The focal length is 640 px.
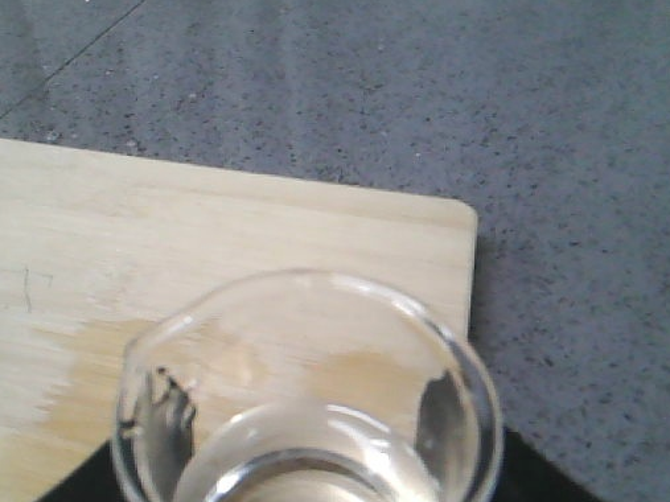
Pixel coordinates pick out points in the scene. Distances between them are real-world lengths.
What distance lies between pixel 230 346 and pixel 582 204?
0.603ft

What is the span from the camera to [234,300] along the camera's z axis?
10.4 centimetres

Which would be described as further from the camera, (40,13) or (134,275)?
(40,13)

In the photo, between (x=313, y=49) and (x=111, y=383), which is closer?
(x=111, y=383)

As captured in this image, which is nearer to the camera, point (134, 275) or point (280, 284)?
point (280, 284)

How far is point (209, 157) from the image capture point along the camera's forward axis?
0.898 ft

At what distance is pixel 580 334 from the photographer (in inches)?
7.84

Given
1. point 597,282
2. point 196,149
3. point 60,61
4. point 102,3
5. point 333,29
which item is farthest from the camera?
point 102,3

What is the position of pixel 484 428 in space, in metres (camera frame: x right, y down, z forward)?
(0.022, 0.026, 0.095)

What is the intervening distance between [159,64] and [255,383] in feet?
0.897

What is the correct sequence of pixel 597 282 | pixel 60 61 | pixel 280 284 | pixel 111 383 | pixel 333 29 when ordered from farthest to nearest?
pixel 333 29, pixel 60 61, pixel 597 282, pixel 111 383, pixel 280 284

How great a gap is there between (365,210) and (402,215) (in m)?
0.012

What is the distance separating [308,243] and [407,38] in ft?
0.696

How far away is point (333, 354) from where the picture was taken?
11.3 cm

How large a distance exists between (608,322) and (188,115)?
20.1cm

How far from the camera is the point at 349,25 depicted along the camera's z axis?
0.387 meters

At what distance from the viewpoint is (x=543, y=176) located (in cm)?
26.6

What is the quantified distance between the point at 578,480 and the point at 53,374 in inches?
5.22

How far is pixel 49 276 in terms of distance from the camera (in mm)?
189

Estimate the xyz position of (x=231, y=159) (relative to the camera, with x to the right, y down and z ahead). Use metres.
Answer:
(-0.044, -0.039, 0.273)

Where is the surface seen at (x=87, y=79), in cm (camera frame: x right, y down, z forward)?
(-12.6, -8.7, 32.9)

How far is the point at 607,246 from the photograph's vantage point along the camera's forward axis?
0.760 ft

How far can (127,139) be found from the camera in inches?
11.20
